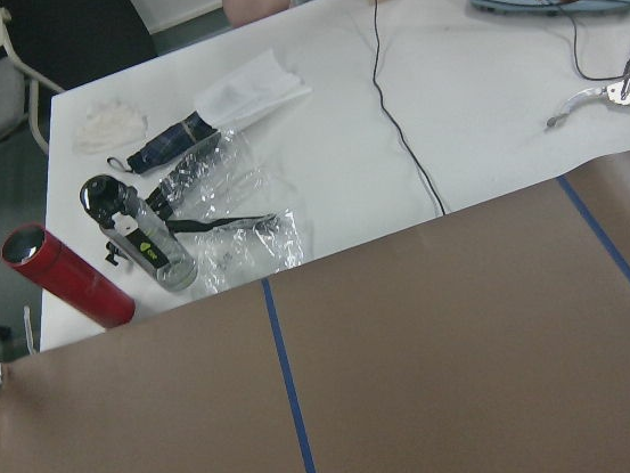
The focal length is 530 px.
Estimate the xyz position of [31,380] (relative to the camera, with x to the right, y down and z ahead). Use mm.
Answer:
(-369, 187, 681)

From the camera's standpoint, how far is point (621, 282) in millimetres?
588

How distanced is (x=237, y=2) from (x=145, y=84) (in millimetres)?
269

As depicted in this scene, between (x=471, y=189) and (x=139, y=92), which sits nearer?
(x=471, y=189)

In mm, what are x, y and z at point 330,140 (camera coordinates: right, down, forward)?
(28, -166, 921)

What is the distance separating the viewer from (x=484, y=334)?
0.591 metres

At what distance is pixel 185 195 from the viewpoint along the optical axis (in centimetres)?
86.0

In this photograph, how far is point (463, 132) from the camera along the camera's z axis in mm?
868

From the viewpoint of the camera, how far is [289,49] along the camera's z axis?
1.074 m

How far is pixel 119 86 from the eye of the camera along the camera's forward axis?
1.130 metres

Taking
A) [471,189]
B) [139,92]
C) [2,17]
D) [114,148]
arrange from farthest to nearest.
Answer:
[2,17]
[139,92]
[114,148]
[471,189]

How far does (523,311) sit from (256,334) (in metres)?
0.311

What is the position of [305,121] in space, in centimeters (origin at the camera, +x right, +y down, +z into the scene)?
(-1.7, -20.8, 95.7)

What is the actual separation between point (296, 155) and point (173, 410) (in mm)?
474

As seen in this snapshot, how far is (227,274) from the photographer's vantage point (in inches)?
31.29

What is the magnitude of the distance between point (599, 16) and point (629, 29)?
0.185 ft

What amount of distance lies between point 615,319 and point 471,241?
6.89 inches

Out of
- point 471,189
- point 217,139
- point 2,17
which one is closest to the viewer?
point 471,189

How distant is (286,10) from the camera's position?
3.757 ft

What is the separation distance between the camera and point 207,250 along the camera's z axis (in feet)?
2.690

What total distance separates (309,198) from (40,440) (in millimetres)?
501

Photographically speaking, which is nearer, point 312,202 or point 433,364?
point 433,364

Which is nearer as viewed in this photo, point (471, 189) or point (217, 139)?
point (471, 189)
